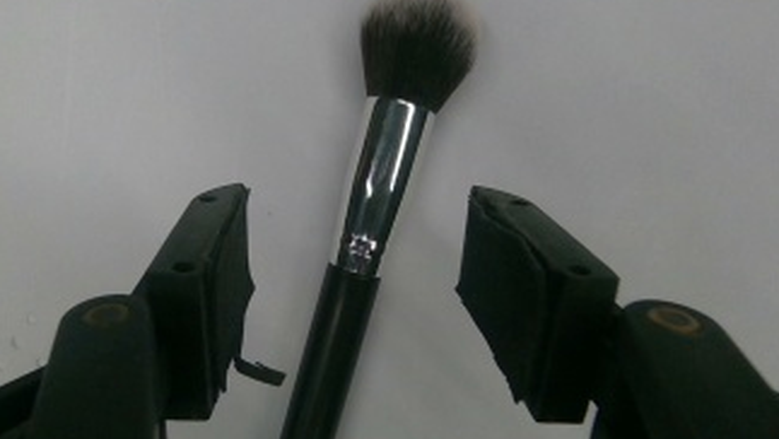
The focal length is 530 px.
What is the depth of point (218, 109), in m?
0.169
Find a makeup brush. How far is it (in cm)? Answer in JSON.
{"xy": [416, 25], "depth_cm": 14.3}
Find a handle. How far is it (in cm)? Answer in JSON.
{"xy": [336, 331], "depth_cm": 15.2}
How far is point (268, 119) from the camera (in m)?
0.168
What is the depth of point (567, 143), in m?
0.164
